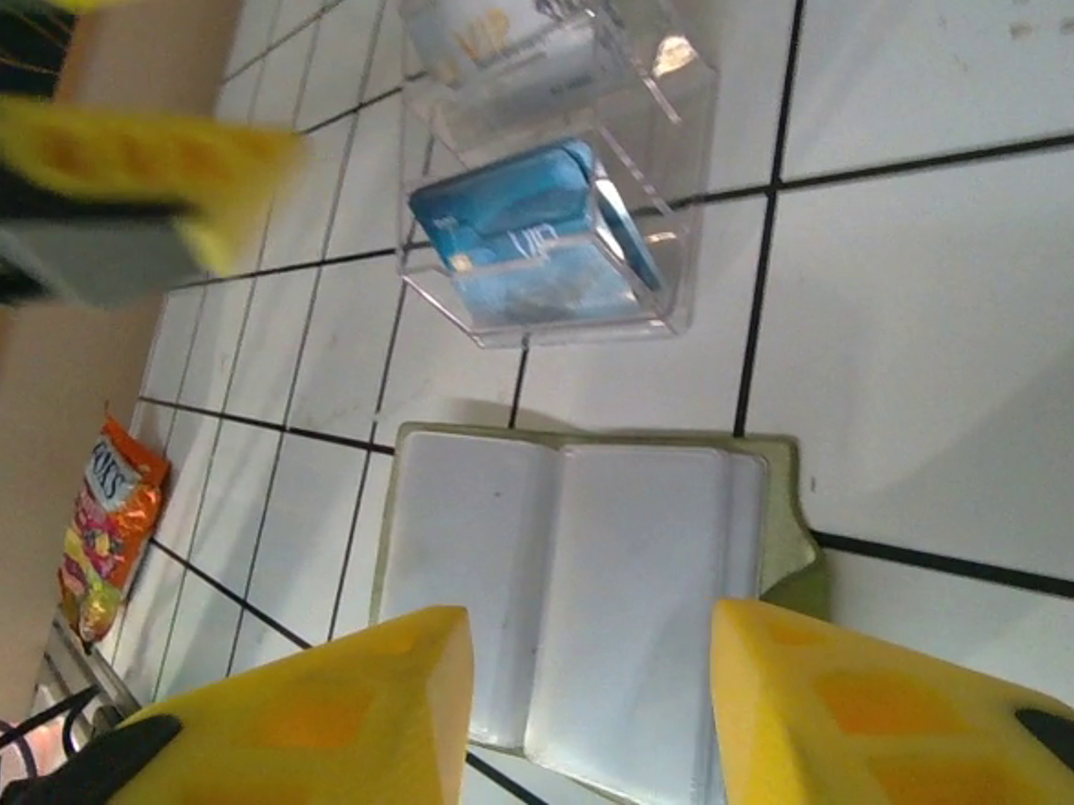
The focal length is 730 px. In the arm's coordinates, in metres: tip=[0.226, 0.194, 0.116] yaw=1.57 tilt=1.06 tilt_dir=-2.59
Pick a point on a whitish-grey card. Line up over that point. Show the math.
Whitish-grey card: pixel (509, 10)
Going straight down, the gripper lands at: (904, 640)
Gap right in the picture ≈ -0.069 m
Gap up in the picture ≈ 0.195 m
Picture right, in the arm's axes = (cos(yaw), sin(yaw)) = (cos(1.57), sin(1.57)) = (0.001, 1.000)
Picture up, in the arm's axes = (-sin(yaw), cos(yaw)) = (-1.000, 0.001)
Move = gap right × picture right + gap up × picture up = -0.069 × (0.001, 1.000) + 0.195 × (-1.000, 0.001) = (-0.195, -0.069) m
Goal = tip + move = (0.226, 0.194) + (-0.195, -0.069) = (0.031, 0.125) m
Length of the move = √((-0.195)² + (-0.069)²) = 0.207 m
Lined up before moving (within 0.02 m)? 0.207 ≥ 0.02, so no
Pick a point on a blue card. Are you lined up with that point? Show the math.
Blue card: pixel (520, 222)
Going straight down, the gripper lands at: (904, 640)
Gap right in the picture ≈ -0.085 m
Gap up in the picture ≈ 0.131 m
Picture right, in the arm's axes = (cos(yaw), sin(yaw)) = (cos(1.57), sin(1.57)) = (0.001, 1.000)
Picture up, in the arm's axes = (-sin(yaw), cos(yaw)) = (-1.000, 0.001)
Move = gap right × picture right + gap up × picture up = -0.085 × (0.001, 1.000) + 0.131 × (-1.000, 0.001) = (-0.131, -0.085) m
Goal = tip + move = (0.226, 0.194) + (-0.131, -0.085) = (0.095, 0.109) m
Length of the move = √((-0.131)² + (-0.085)²) = 0.156 m
Lined up (within 0.02 m)? 0.156 ≥ 0.02, so no
